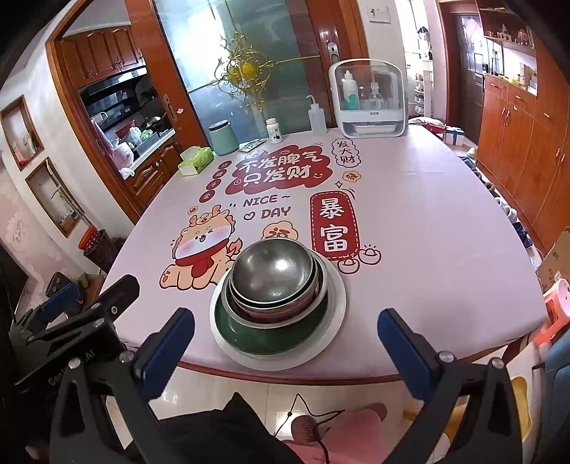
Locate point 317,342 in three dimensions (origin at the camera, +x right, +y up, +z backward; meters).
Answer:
(0.044, -0.135, -0.281)

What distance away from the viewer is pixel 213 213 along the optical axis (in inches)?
22.60

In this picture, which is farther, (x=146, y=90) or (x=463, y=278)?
(x=146, y=90)

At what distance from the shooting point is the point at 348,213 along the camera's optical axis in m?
0.455

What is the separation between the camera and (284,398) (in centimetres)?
83.0

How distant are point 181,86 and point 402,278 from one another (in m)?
1.080

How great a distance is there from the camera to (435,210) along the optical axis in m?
0.404

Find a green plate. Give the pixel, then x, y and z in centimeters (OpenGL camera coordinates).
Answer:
(249,330), at (-4.7, -11.0, -26.7)

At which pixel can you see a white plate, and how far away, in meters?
(335, 293), 0.326 meters

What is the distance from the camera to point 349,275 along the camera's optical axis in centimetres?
36.0

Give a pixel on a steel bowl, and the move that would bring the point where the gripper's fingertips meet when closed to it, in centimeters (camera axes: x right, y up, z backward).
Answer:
(274, 271), offset (-1.6, 0.2, -16.3)

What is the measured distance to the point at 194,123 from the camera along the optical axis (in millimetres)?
846

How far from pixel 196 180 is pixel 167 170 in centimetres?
130.9

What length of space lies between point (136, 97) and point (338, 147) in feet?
8.164

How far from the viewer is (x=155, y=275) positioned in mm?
469

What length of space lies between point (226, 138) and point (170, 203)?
1.175 ft

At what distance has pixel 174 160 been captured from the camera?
1811mm

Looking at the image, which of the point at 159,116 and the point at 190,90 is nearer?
the point at 190,90

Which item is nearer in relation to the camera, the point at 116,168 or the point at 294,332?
the point at 294,332

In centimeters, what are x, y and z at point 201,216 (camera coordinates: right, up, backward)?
(-24.1, 8.4, -58.1)
